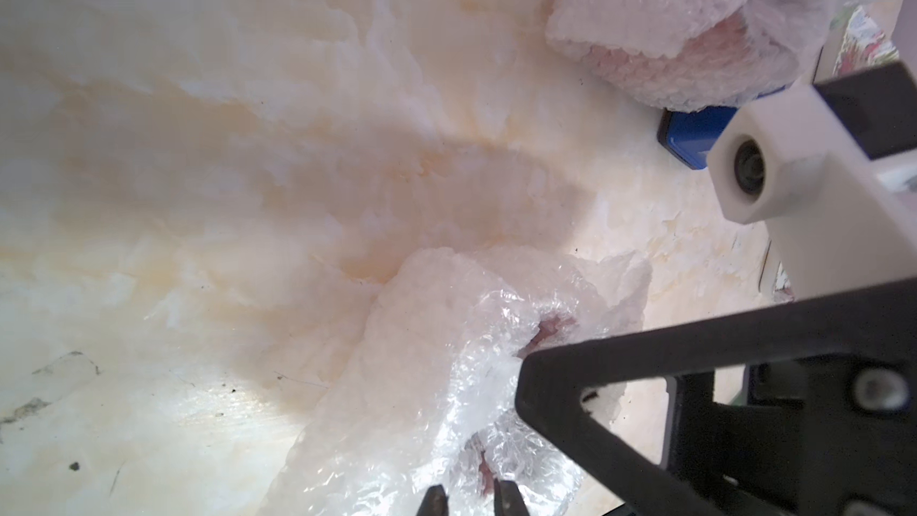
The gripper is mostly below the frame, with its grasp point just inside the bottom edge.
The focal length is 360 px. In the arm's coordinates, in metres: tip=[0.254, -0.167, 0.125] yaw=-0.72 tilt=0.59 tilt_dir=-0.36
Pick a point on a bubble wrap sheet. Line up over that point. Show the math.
Bubble wrap sheet: at (647, 46)
Going straight down, the gripper lands at: (348, 360)
Offset right in the image ≈ 0.110 m
Offset up in the image ≈ 0.130 m
Image right, in the arm's axes = (cos(yaw), sin(yaw)) = (cos(-0.72), sin(-0.72)) = (0.752, -0.659)
Image up, in the arm's axes = (-sin(yaw), cos(yaw)) = (0.659, 0.752)
Move = offset right · image right + offset up · image up = 0.110 · (0.752, -0.659) + 0.130 · (0.659, 0.752) = (0.168, 0.025) m
New position = tip + move = (0.254, -0.167) + (0.168, 0.025) = (0.422, -0.142) m
Length of the move = √(0.168² + 0.025²) = 0.170 m
Lined up before the move (within 0.02 m)? 0.170 ≥ 0.02, so no
